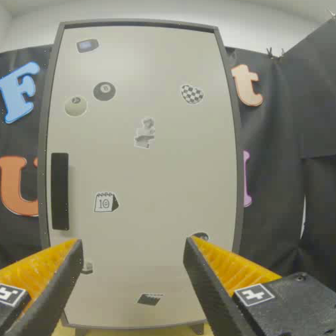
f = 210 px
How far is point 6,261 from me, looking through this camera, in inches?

32 in

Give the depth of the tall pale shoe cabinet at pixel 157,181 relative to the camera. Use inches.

16 in

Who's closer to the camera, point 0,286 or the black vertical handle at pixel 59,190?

point 0,286

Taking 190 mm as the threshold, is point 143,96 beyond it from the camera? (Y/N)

Y

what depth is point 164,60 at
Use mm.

429 mm

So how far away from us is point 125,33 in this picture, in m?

0.42 m

